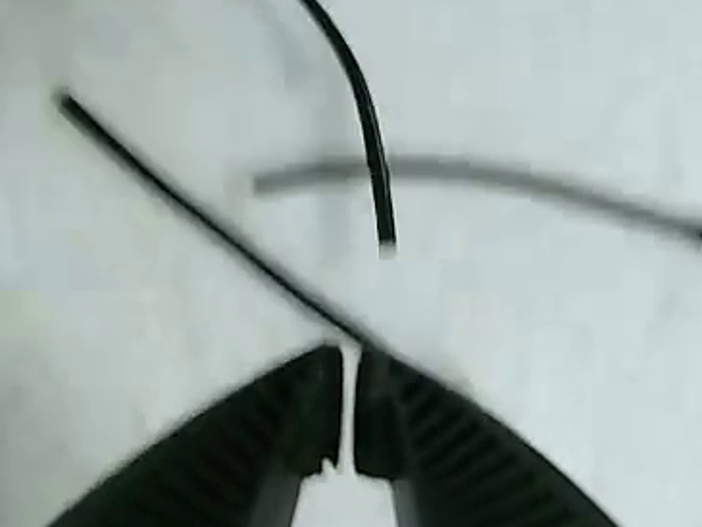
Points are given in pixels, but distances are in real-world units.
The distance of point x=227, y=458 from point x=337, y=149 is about 0.155 meters.
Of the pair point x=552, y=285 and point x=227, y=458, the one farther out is point x=552, y=285.
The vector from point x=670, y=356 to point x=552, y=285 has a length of 0.042 meters.
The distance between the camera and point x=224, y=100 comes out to 0.246 meters.
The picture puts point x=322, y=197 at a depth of 0.251 meters.
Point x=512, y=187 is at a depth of 0.251 meters.
